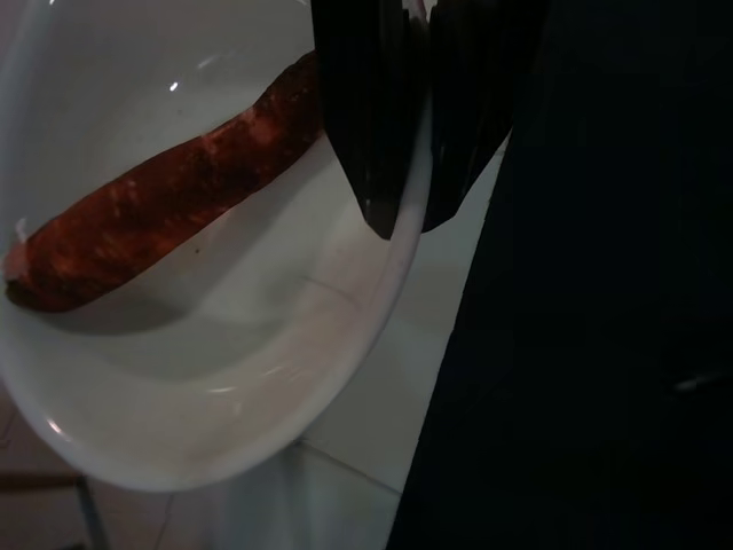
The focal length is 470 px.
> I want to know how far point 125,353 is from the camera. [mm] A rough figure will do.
I'd estimate 142 mm.
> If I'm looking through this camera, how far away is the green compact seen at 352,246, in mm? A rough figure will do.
There isn't a green compact in this view.
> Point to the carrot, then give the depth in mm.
159,207, 133 mm
